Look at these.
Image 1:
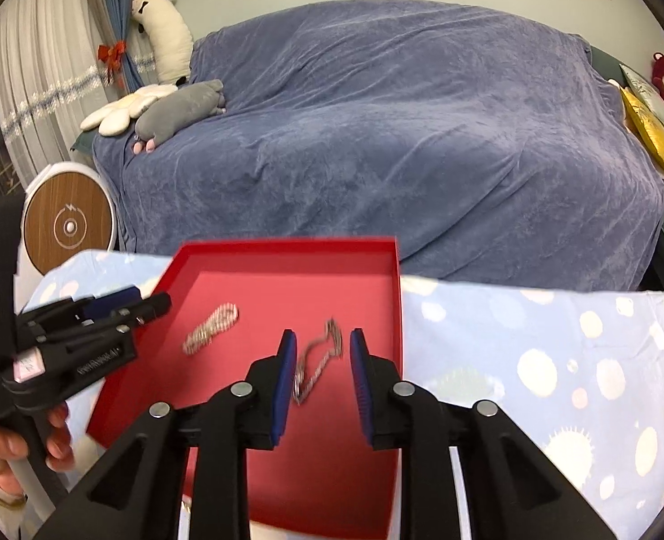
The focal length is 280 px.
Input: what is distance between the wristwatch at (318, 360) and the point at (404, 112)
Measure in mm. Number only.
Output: 740
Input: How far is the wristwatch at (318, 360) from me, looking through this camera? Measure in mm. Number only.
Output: 228
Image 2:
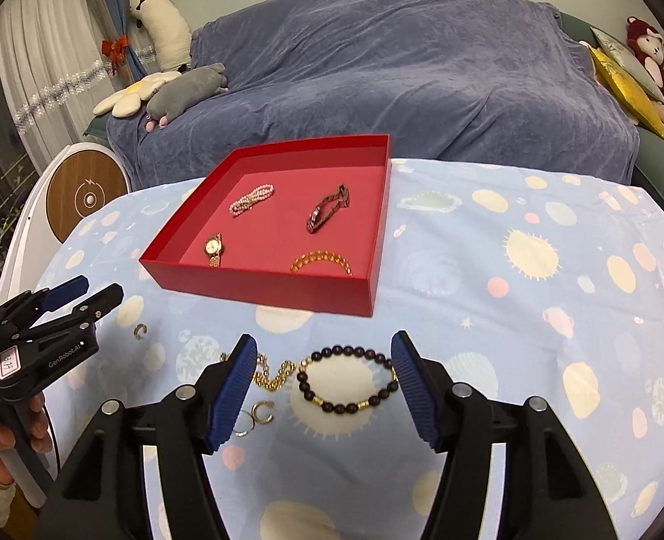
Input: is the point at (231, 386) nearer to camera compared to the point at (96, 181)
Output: Yes.
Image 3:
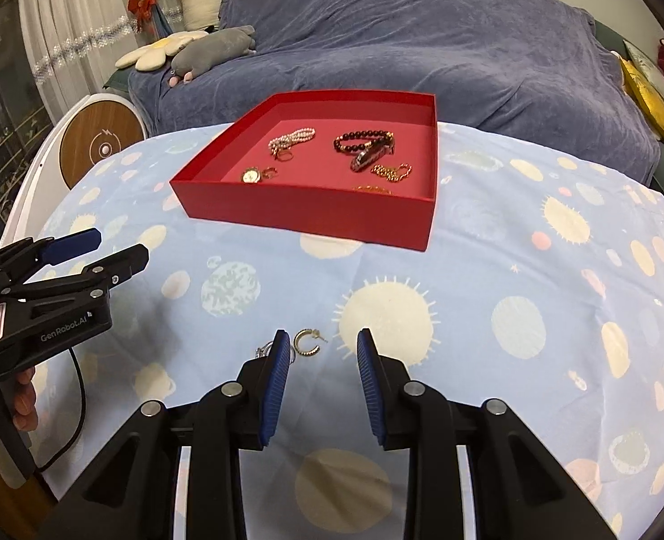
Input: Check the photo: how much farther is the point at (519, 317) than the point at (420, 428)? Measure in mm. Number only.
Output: 97
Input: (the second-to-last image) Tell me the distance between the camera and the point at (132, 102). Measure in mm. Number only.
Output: 869
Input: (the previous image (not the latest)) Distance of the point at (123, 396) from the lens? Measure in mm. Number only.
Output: 189
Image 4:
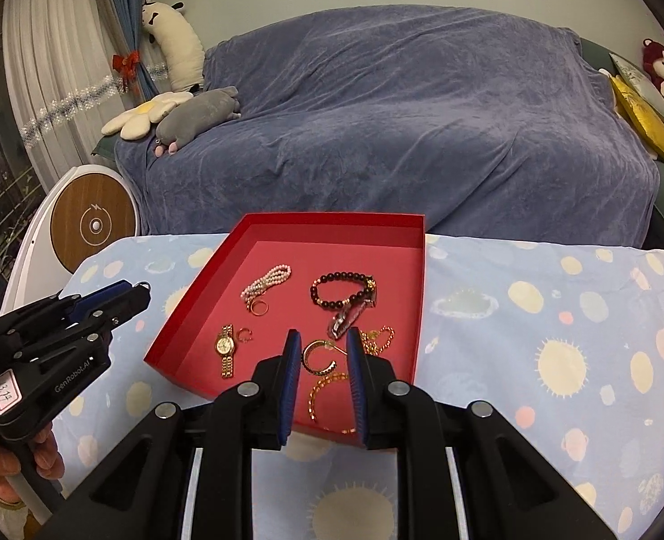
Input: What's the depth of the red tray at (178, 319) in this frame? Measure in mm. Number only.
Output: 263
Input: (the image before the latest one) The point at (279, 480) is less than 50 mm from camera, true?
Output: No.
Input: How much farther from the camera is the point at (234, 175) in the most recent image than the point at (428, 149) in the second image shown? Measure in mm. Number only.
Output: 144
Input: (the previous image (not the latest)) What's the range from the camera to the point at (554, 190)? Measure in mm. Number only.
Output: 237
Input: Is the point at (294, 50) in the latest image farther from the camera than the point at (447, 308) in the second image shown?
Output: Yes.
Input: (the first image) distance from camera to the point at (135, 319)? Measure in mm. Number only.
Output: 140
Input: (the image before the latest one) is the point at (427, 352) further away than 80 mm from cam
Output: Yes.
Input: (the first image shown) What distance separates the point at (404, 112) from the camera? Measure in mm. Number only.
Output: 690
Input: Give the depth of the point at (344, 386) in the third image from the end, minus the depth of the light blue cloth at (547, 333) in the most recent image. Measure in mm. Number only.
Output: -33
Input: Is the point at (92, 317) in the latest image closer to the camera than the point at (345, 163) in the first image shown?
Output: Yes.
